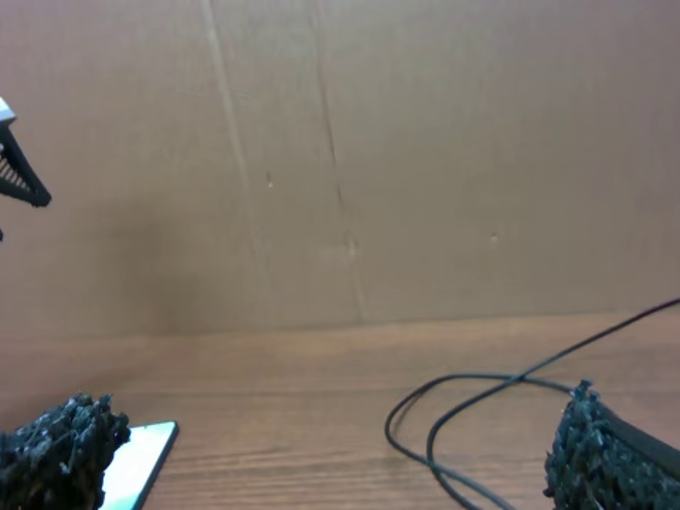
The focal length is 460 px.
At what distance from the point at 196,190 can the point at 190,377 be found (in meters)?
0.27

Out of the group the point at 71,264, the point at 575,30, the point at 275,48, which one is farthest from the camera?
the point at 71,264

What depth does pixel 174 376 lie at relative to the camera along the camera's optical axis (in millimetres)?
636

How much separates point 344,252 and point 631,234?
36.5 centimetres

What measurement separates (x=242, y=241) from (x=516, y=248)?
388mm

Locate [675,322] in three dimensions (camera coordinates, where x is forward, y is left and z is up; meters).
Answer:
(0.542, -0.397, -0.080)

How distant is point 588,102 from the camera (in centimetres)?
53.1

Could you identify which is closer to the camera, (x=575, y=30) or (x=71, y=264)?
(x=575, y=30)

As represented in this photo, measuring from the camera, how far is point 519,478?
37.4 centimetres

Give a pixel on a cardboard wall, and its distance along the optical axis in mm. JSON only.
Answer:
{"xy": [456, 156], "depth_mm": 583}

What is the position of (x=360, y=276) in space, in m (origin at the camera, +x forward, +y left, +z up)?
(0.666, -0.030, -0.032)

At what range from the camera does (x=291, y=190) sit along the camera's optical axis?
65.1cm

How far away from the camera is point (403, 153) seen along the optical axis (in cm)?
59.8

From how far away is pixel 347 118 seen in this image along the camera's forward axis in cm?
60.1

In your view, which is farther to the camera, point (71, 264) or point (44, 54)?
point (71, 264)

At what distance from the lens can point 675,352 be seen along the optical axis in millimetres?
491

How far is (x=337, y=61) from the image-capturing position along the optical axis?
58.3cm

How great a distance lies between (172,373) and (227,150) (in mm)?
324
